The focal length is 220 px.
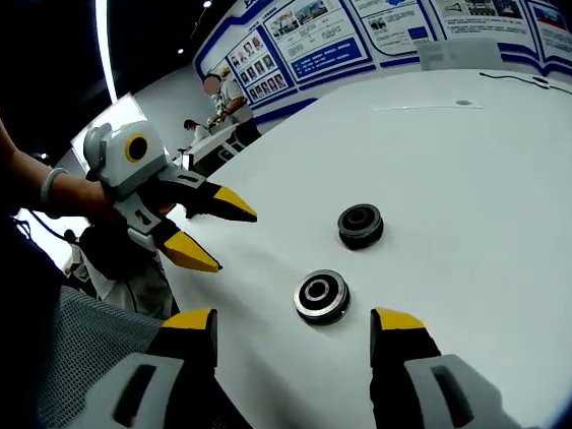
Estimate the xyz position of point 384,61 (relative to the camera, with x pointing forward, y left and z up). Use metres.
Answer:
(1.600, -0.980, 1.545)

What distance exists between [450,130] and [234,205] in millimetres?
345

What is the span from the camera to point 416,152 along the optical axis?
0.256m

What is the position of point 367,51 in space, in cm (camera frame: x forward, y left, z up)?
(162.4, -81.7, 167.3)

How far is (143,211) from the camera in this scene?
17.4 cm

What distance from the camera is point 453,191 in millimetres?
174

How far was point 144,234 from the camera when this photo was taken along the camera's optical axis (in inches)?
6.27

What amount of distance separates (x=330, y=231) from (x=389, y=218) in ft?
0.208

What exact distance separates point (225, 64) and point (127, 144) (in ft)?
13.290

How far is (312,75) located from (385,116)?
2444 mm

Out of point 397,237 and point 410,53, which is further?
point 410,53

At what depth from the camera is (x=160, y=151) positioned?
0.638ft

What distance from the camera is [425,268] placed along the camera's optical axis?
5.42 inches

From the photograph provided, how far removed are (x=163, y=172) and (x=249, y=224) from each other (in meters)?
0.149

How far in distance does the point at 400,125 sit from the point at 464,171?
0.198 metres

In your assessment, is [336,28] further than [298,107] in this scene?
No

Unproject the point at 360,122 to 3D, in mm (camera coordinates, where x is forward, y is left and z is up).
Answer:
(445, -170, 212)

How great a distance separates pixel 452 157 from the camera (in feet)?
0.690

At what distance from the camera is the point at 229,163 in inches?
27.22

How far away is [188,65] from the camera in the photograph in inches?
141.22

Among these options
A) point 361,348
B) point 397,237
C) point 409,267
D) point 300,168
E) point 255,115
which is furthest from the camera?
point 255,115

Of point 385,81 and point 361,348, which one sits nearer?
point 361,348

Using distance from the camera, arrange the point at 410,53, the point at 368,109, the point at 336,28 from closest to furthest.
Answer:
the point at 368,109
the point at 410,53
the point at 336,28
